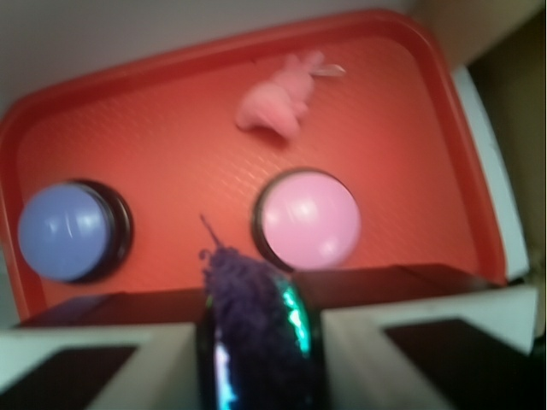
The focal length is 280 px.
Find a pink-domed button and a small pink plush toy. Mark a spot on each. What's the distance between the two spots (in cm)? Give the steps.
Pink-domed button: at (306, 230), depth ≈ 20.6 cm
Small pink plush toy: at (274, 104), depth ≈ 20.6 cm
Difference across the image ≈ 9.5 cm
Depth difference = 20.6 − 20.6 = 0.0 cm
Distance = √(difference across the image² + depth difference²) = √(9.5² + 0.0²) = 9.5 cm
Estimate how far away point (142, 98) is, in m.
0.24
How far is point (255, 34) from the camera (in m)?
0.24
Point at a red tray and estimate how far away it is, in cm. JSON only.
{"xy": [145, 127], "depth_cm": 24.1}
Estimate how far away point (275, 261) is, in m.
0.22
